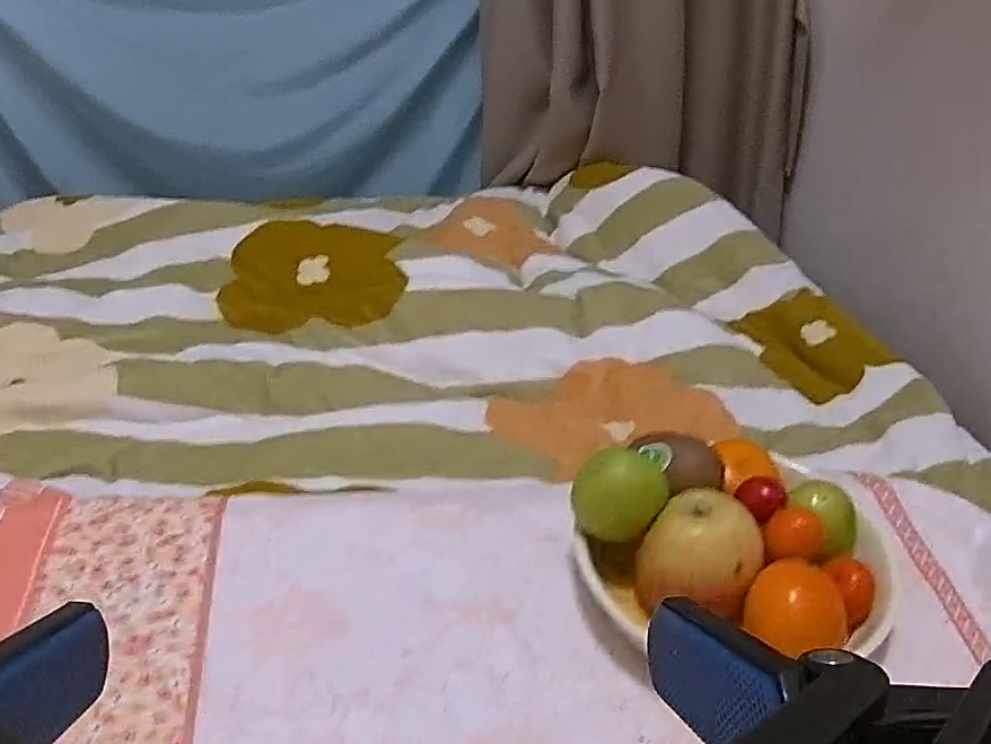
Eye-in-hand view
What camera-frame translation would place the green apple @ (619, 491) exactly where the kiwi @ (694, 466) is (left/right, up/down, forward/back)?
A. right 5 cm; up 1 cm; forward 2 cm B. left 5 cm; up 1 cm; forward 2 cm
A.

The location of the kiwi @ (694, 466): how do I move the bowl @ (606, 568) there, using the camera's left/right, up/down and forward/back?
A. right 5 cm; up 6 cm; back 0 cm B. left 5 cm; up 6 cm; back 0 cm C. left 5 cm; down 6 cm; back 0 cm D. right 5 cm; down 6 cm; back 0 cm
A.

Does the green apple have a width above 3 cm?
A. Yes B. No
A.

